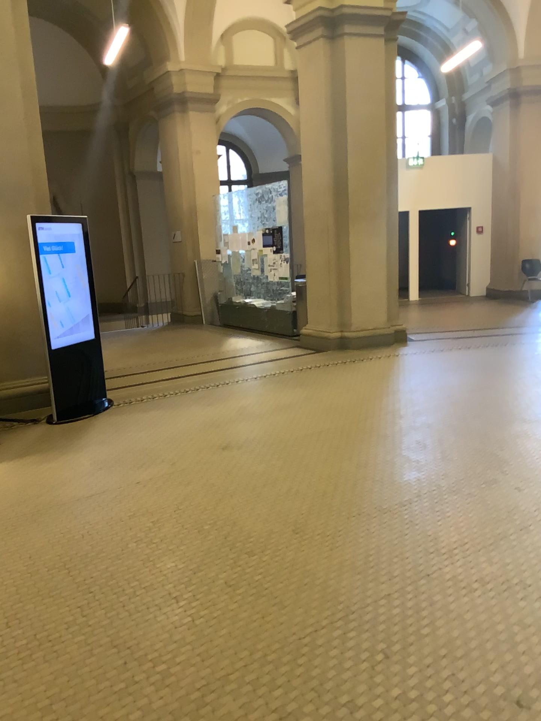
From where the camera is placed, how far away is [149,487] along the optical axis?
3.77 m

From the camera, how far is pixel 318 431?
4.70 metres

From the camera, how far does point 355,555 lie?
284 cm

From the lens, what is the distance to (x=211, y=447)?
443 centimetres

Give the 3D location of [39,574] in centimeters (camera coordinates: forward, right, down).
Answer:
(282, -109, 105)

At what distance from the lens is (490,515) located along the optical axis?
318cm

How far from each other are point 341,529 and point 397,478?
0.75 m

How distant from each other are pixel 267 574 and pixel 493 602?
0.96 meters

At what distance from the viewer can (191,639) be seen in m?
2.30

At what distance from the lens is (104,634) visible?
7.74ft

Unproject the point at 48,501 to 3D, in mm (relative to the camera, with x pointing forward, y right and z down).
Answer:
(3641, -1353, 910)

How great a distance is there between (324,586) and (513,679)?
0.83m

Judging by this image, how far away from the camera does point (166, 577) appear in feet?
8.98

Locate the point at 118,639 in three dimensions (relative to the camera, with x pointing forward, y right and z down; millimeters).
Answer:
(2320, -588, 1117)

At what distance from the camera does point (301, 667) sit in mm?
2121

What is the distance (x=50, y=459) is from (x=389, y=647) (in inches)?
118
